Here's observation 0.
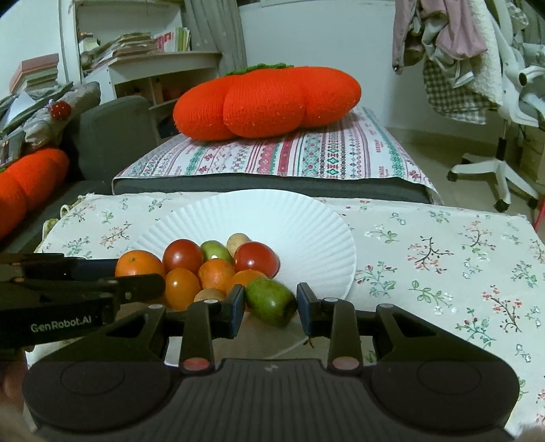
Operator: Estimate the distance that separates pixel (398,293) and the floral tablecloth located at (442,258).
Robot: 7.8 cm
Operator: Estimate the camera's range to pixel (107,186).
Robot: 47.1 cm
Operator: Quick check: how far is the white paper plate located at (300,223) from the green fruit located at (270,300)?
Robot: 12.5 cm
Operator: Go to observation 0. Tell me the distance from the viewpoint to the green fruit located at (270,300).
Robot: 13.4 cm
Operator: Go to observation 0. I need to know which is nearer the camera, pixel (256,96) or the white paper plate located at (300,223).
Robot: the white paper plate located at (300,223)
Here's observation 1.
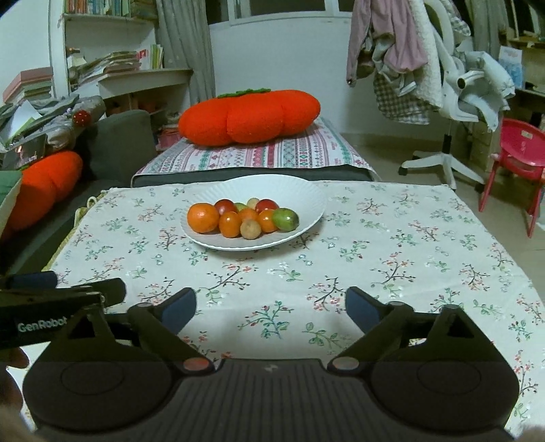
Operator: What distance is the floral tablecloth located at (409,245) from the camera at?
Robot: 32.0 cm
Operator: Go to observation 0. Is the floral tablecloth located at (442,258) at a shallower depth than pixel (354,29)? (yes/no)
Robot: yes
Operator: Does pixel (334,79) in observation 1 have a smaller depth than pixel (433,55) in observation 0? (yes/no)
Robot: no
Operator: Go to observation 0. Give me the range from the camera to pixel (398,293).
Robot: 20.0 cm
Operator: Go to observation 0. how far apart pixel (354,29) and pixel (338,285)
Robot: 174.7 cm
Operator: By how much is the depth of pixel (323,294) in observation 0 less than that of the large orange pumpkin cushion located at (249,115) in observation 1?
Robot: 32.0 cm
